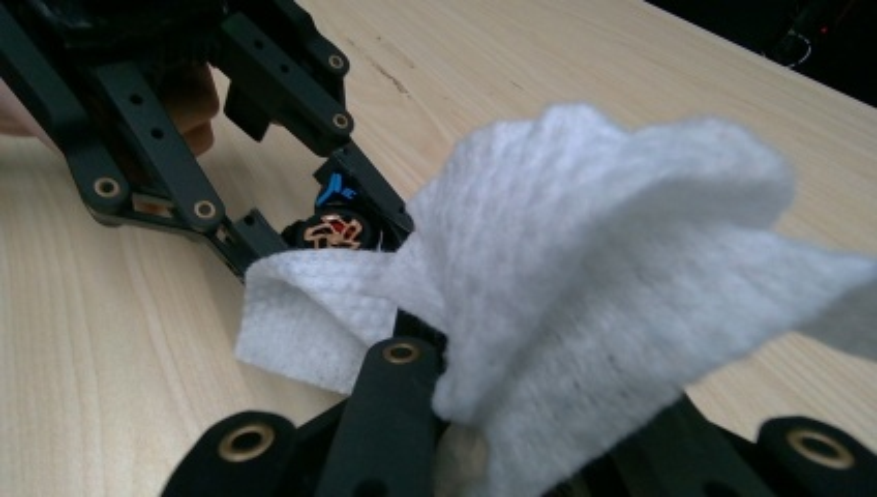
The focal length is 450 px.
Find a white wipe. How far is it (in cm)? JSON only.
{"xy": [598, 270], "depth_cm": 6.0}
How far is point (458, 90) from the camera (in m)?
0.323
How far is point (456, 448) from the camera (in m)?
0.069
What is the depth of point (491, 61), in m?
0.360
